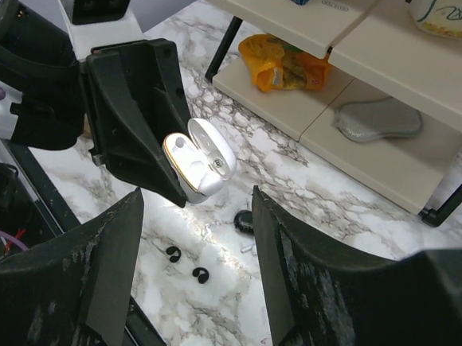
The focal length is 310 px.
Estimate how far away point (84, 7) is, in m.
0.21
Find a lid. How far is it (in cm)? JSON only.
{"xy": [204, 134], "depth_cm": 22.7}
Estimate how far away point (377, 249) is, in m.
0.50
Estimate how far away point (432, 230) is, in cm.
50.6
